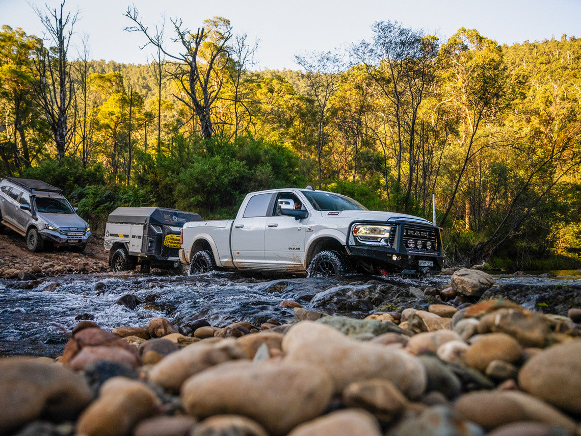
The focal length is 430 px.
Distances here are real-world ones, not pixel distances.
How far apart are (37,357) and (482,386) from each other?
13.3 ft

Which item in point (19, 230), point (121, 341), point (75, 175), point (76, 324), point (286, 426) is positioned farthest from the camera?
point (75, 175)

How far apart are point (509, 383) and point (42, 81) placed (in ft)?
127

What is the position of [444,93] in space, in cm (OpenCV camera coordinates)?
(1131, -919, 3107)

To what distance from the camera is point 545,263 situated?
2192cm

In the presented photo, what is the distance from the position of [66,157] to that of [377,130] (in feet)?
88.1

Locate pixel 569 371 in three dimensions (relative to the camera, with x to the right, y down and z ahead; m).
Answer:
(1.20, 0.66, 1.80)

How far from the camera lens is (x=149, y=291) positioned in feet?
26.6

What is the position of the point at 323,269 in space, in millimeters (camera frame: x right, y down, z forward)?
(618, 948, 7836)

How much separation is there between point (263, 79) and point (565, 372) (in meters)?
46.8

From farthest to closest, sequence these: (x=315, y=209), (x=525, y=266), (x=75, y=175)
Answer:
(x=75, y=175) > (x=525, y=266) > (x=315, y=209)

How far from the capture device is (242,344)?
2717 millimetres

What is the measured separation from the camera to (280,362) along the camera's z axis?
75.6 inches

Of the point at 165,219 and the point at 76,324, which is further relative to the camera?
the point at 165,219

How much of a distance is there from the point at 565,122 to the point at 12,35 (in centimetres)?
4085

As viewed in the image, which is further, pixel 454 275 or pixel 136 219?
pixel 136 219

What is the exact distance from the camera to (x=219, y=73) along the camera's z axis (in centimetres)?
4126

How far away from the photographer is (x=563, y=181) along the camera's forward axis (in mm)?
26731

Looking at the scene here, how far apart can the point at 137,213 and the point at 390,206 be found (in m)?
12.9

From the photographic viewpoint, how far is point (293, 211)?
8.27 metres

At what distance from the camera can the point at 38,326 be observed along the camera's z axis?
19.0 ft

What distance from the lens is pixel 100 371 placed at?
2153 millimetres

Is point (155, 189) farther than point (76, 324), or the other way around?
point (155, 189)
